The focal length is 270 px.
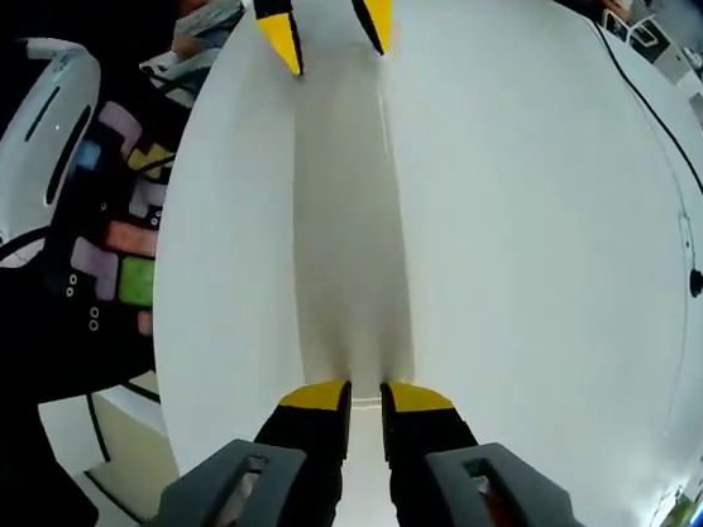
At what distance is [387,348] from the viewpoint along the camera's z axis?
0.415 feet

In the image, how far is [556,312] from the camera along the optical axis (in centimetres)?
14.4

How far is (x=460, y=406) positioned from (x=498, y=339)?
0.050 metres

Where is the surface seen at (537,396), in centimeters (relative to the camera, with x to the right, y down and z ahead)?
(13.0, 9.5, 13.7)

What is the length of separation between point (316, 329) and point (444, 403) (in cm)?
7.6

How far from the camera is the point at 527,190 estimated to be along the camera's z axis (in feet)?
0.517

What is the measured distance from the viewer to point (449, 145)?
0.549 ft

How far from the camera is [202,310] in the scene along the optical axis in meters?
0.168

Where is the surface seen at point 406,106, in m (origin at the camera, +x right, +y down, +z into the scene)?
(0.040, -0.119, 0.175)

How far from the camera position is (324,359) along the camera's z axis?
0.428ft

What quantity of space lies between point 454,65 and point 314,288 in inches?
8.87

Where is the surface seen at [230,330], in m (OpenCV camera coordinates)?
(-0.082, 0.045, 0.164)

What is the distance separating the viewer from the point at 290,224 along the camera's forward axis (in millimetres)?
170

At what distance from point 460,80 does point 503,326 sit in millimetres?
201

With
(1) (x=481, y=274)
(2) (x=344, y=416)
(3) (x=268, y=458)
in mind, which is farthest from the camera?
(1) (x=481, y=274)

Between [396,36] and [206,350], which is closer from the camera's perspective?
[206,350]

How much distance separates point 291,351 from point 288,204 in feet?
0.314

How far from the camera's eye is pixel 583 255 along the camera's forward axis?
146mm

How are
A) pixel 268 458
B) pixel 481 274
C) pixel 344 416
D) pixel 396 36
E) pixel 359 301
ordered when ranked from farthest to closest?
pixel 396 36 > pixel 481 274 > pixel 359 301 > pixel 344 416 > pixel 268 458

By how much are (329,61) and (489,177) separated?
0.159 metres

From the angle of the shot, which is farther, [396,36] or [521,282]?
[396,36]

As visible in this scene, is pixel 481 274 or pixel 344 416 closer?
pixel 344 416

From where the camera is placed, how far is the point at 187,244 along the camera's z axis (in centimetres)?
17.7
